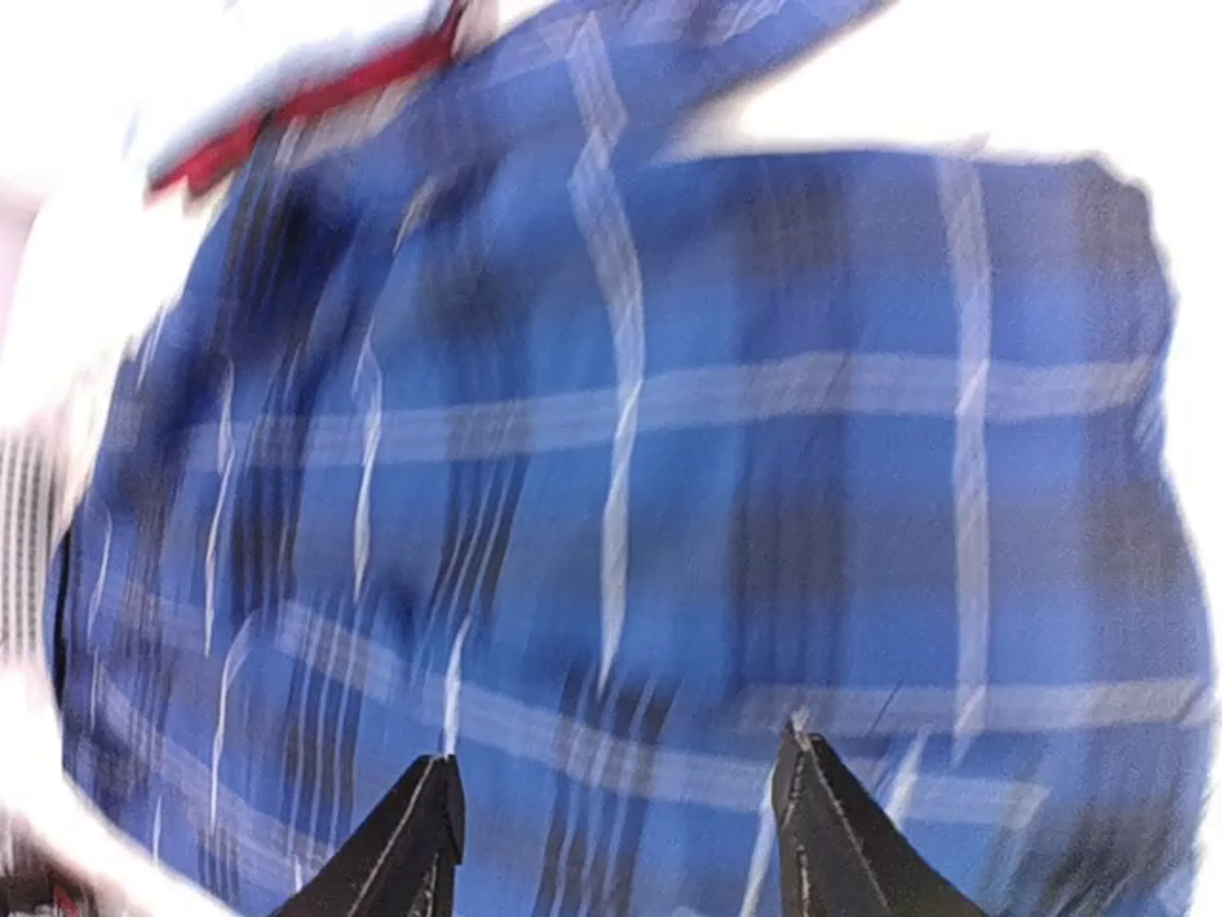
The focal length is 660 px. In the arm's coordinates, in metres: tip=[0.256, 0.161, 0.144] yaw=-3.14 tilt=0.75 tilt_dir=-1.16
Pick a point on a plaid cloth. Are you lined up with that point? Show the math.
Plaid cloth: at (562, 457)
Where the gripper would land if lowered vertically: (730, 686)
Gap right in the image ≈ -0.060 m
Gap up in the image ≈ 0.084 m
Image right, in the arm's axes = (cos(yaw), sin(yaw)) = (cos(-3.14), sin(-3.14)) = (-1.000, -0.002)
Image up, in the arm's axes = (-sin(yaw), cos(yaw)) = (0.002, -1.000)
Move = gap right * image right + gap up * image up = -0.060 * (-1.000, -0.002) + 0.084 * (0.002, -1.000) = (0.060, -0.084) m
Target = tip + move = (0.256, 0.161) + (0.060, -0.084) = (0.316, 0.077) m
Length of the move = sqrt(0.060^2 + (-0.084)^2) = 0.103 m
Lined up (within 0.02 m)? 0.103 >= 0.02, so no
